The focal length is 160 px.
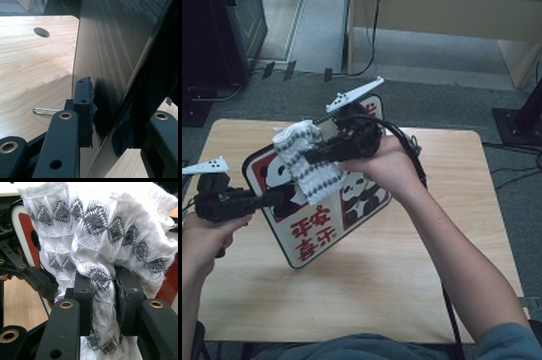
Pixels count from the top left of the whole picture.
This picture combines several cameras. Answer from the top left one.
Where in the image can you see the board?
(107, 56)

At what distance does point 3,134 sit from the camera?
0.249m

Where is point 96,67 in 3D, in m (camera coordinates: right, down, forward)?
(0.006, -0.016, 0.121)

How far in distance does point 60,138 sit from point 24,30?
466mm

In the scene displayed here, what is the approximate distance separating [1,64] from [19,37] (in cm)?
12.1

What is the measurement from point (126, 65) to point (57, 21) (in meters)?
0.589

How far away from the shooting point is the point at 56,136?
0.063 meters

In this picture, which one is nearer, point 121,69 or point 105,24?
point 121,69

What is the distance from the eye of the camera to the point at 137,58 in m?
0.052

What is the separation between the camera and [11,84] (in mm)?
316

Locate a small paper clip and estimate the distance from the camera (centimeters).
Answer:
[43,110], 31.2 centimeters

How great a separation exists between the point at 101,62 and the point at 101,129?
4.1cm

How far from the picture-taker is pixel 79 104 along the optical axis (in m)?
0.086

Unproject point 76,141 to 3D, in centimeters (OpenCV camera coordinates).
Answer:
(-0.5, 2.0, 6.0)

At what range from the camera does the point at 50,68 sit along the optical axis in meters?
0.401

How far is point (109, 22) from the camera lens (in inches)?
3.54

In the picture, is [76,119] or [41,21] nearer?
[76,119]

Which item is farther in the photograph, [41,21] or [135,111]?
[41,21]

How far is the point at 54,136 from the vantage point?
2.47 inches
